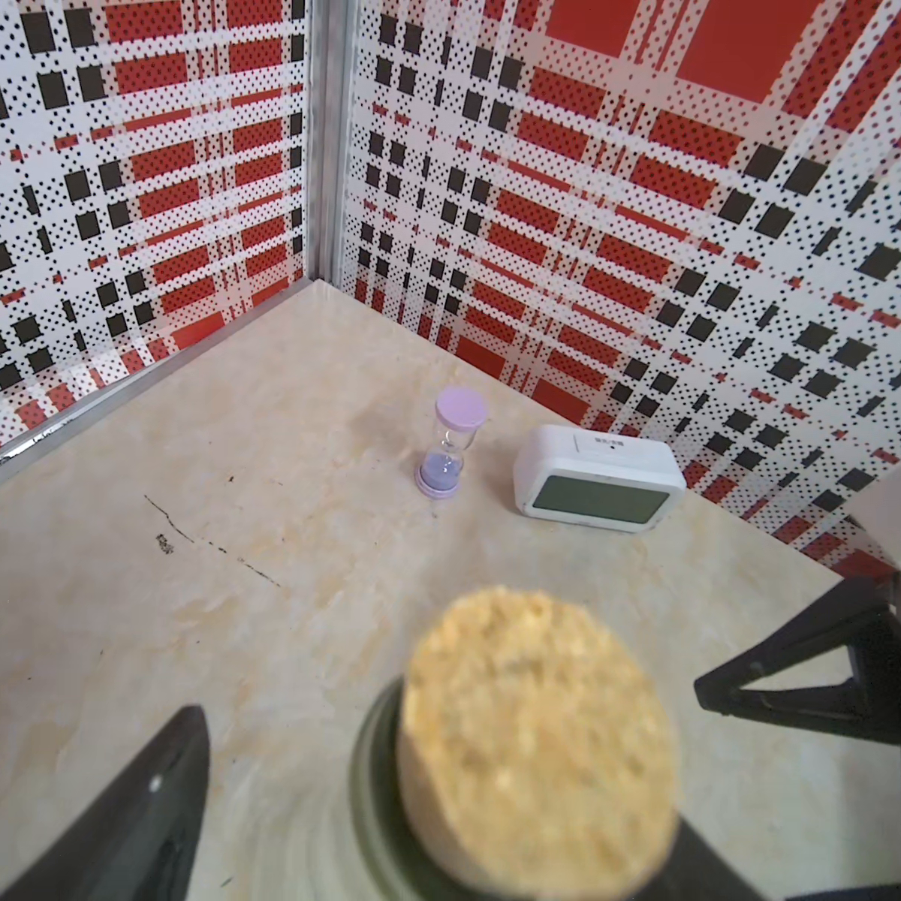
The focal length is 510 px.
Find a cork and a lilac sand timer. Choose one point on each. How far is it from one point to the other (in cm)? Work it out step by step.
Cork: pixel (536, 733), depth: about 4.6 cm
Lilac sand timer: pixel (461, 411), depth: about 42.0 cm
Gap across the image: about 7.6 cm
Depth gap = 42.0 - 4.6 = 37.4 cm
Straight-line distance = sqrt(gap across the image^2 + depth gap^2) = sqrt(7.6^2 + 37.4^2) = 38.2 cm
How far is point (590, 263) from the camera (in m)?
0.52
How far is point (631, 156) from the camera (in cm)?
45.2
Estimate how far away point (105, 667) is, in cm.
35.5
